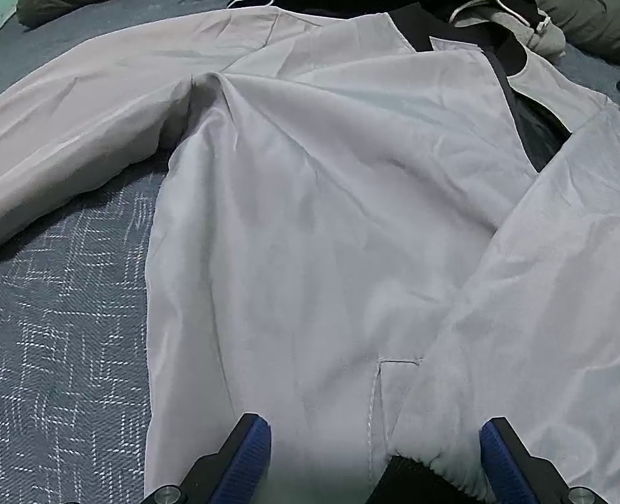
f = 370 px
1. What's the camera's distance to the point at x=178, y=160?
15.6 cm
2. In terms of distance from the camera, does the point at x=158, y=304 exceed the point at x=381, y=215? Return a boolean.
False
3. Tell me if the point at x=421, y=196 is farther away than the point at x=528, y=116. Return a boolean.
False
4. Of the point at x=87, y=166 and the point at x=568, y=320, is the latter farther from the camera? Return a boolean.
False
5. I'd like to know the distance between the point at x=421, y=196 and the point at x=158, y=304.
11.7 cm
